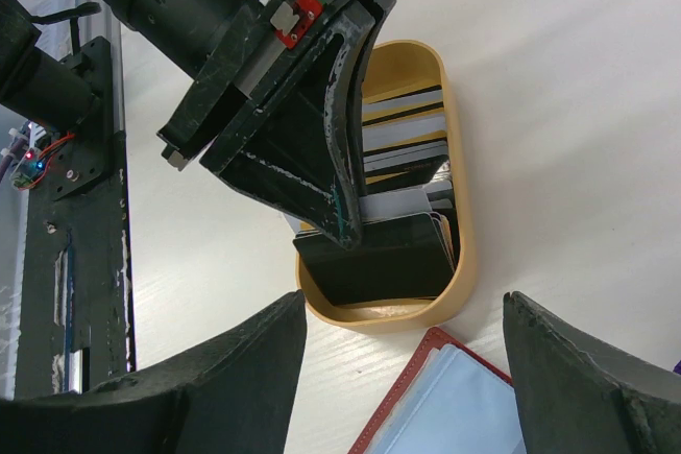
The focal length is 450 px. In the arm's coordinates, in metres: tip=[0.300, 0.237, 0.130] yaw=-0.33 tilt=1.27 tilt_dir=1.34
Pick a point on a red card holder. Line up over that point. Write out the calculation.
Red card holder: pixel (436, 338)
Going straight down, the gripper lands at: (467, 350)
Gap right in the picture: about -0.019 m
Gap up in the picture: about 0.009 m
Picture right, in the arm's axes = (cos(yaw), sin(yaw)) = (cos(-0.33), sin(-0.33)) = (0.946, -0.324)
Picture up, in the arm's axes = (-sin(yaw), cos(yaw)) = (0.324, 0.946)
Move = gap right * picture right + gap up * picture up = -0.019 * (0.946, -0.324) + 0.009 * (0.324, 0.946) = (-0.015, 0.015) m
Goal = tip + move = (0.300, 0.237) + (-0.015, 0.015) = (0.285, 0.252) m
Distance to move = sqrt((-0.015)^2 + 0.015^2) = 0.021 m
Lined up before the move (within 0.02 m)? 0.021 >= 0.02, so no
